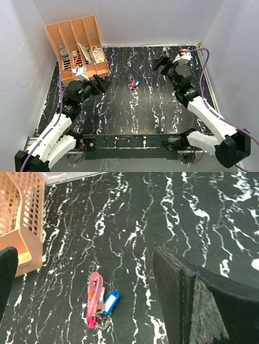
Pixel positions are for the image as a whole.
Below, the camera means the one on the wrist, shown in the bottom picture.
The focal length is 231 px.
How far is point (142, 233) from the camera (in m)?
0.482
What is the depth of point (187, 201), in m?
0.474
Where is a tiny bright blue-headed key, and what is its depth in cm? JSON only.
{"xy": [111, 301], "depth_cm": 41.7}
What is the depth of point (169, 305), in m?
0.118
